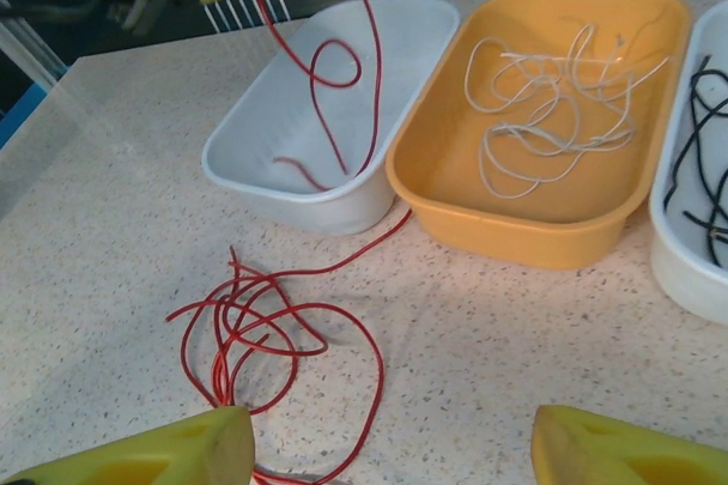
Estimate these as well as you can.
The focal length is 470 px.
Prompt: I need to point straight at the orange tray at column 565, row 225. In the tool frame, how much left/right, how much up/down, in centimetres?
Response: right: 9.6, then down: 2.4

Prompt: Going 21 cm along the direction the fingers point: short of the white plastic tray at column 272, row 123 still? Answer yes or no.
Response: Yes

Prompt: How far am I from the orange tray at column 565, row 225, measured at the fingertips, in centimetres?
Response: 19.4

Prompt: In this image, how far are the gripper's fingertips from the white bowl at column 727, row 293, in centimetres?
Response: 21.1

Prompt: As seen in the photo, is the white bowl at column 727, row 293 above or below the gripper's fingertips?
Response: Above

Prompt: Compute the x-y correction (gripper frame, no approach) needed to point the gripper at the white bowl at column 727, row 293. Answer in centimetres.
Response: right: 16.4, then down: 4.3

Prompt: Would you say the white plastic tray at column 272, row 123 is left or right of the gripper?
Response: left

